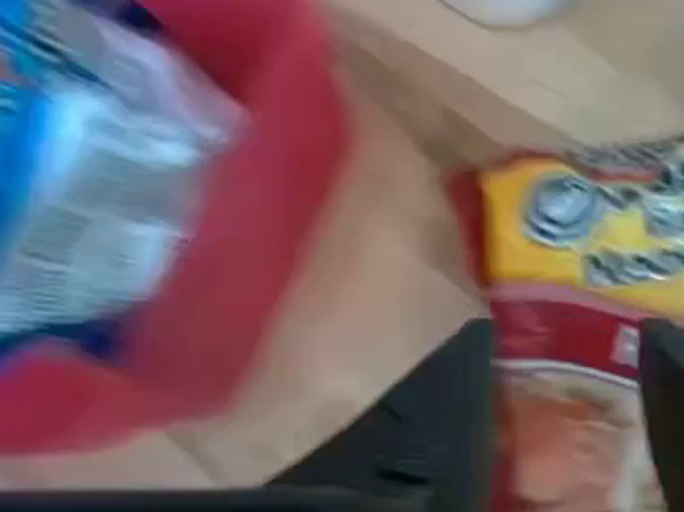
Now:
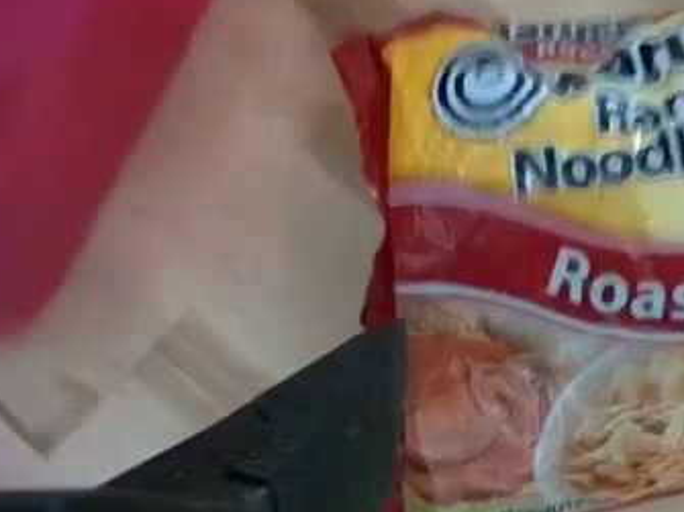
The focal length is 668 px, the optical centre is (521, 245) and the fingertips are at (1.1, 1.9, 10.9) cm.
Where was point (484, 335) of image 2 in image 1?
[571, 399]
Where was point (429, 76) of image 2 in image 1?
[517, 201]
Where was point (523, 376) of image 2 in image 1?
[604, 430]
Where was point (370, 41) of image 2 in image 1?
[471, 176]
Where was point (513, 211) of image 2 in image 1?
[588, 300]
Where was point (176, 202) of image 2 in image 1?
[332, 307]
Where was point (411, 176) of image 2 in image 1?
[507, 278]
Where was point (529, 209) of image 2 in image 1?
[600, 298]
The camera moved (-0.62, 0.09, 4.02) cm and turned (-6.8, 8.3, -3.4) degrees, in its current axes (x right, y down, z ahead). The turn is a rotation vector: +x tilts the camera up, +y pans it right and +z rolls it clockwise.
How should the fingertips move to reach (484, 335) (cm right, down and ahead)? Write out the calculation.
Match in image 1: (571, 399)
Lens distortion: small, but the parallax is too slight for a reliable depth
Depth by eye ≈ 12.9 cm
Right of the camera = (x - centre x) * depth / focal length = (484 - 521) * 12.9 / 668 = -0.7 cm
Down from the camera = (y - centre y) * depth / focal length = (335 - 245) * 12.9 / 668 = 1.7 cm
Offset = (right, down, depth) - fingertips = (-0.7, 1.7, 12.9) - (1.1, 1.9, 10.9) = (-1.8, -0.2, 2.0) cm
Would the fingertips close on that exact spot? no
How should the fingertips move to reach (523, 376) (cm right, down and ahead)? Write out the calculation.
Match in image 1: (604, 430)
Lens distortion: small
With the camera's turn undone = (604, 430) rotated by (6.8, -8.3, 3.4) degrees = (497, 348)
Parallax in y = 348 - 376 = -28 px
Pixels from centre = 348 - 245 = 103 px
Depth = (focal length * move down - pixels from centre * move ahead) / parallax = (668 * 0.09 - 103 * 4.02) / (-28) = (60.12 - 414.06) / (-28) = -353.94 / (-28) = 12.6 cm
Right of the camera = (x - centre x) * depth / focal length = (523 - 521) * 12.6 / 668 = 0.0 cm
Down from the camera = (y - centre y) * depth / focal length = (376 - 245) * 12.6 / 668 = 2.5 cm
Offset = (right, down, depth) - fingertips = (0.0, 2.5, 12.6) - (1.1, 1.9, 10.9) = (-1.1, 0.6, 1.7) cm
Would the fingertips close on that exact spot? maybe
